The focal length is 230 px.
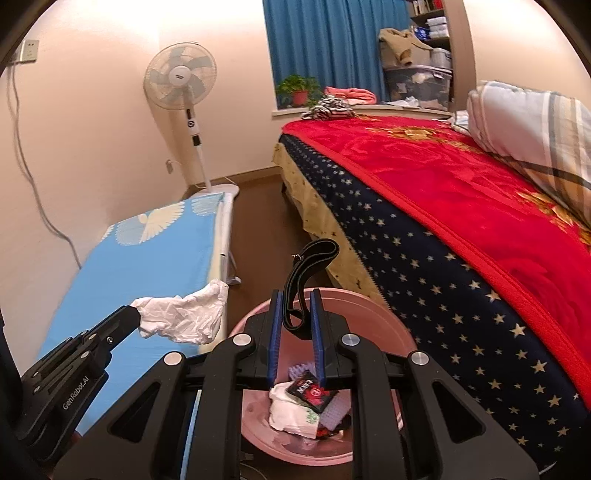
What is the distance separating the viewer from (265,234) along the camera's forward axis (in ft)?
3.683

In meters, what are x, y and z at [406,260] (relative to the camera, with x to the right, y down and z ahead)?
(0.130, 0.021, 0.244)

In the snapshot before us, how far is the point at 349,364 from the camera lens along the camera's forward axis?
0.216ft

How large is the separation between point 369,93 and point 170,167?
1.614 meters

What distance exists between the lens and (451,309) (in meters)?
0.176

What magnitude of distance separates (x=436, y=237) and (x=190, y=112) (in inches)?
57.56

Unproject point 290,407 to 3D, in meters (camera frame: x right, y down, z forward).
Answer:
(-0.009, 0.288, 0.323)

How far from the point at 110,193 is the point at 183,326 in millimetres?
803

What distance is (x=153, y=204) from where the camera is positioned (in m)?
1.005

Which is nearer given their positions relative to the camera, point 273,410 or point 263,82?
point 273,410

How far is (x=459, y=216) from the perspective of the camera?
20.7cm

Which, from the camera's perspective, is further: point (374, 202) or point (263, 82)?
point (263, 82)

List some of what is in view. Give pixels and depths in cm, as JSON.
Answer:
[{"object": "black strap", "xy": [310, 270], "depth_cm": 13.8}, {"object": "tissue", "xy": [185, 318], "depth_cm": 16.7}, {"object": "white wad", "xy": [288, 410], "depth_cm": 31.7}, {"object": "bin", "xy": [369, 318], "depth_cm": 31.4}]

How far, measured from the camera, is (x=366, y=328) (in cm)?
32.0

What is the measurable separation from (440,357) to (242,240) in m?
1.005

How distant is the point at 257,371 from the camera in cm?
6.4

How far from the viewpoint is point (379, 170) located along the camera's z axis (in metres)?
0.348

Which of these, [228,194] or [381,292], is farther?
[228,194]
